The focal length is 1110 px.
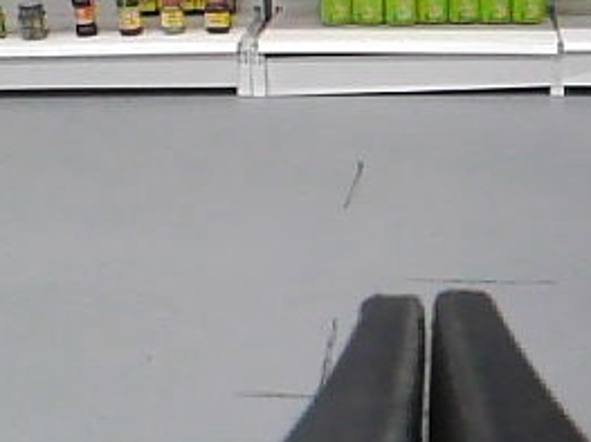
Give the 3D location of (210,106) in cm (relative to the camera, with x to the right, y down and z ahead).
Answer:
(-24.5, -32.7, 320.1)

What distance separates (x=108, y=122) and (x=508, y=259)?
1.342m

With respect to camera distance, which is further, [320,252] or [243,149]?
[243,149]

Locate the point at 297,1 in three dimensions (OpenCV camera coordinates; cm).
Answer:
(0.1, -70.7, 355.0)

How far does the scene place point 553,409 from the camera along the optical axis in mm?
91

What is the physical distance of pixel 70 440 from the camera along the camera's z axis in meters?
1.775

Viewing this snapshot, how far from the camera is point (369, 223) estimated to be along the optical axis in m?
2.422

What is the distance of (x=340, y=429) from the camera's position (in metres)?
0.090

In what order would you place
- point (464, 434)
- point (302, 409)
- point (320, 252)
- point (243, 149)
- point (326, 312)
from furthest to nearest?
1. point (243, 149)
2. point (320, 252)
3. point (326, 312)
4. point (302, 409)
5. point (464, 434)

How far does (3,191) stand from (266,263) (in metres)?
0.770

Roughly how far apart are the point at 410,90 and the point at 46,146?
1.020m

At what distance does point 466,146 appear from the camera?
2809 mm

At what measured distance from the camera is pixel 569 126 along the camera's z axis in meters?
2.908

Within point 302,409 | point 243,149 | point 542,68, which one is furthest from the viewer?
point 542,68

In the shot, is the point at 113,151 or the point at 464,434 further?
the point at 113,151

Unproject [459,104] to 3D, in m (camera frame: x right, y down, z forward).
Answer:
(0.461, -0.329, 3.119)

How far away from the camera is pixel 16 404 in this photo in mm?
1875

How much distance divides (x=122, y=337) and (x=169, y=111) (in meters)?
1.240

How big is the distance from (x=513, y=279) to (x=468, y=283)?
0.090 m

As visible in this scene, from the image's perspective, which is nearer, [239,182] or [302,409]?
[302,409]

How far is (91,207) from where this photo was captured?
8.511 ft

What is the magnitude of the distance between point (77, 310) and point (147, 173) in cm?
67.7

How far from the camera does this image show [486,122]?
2.976m
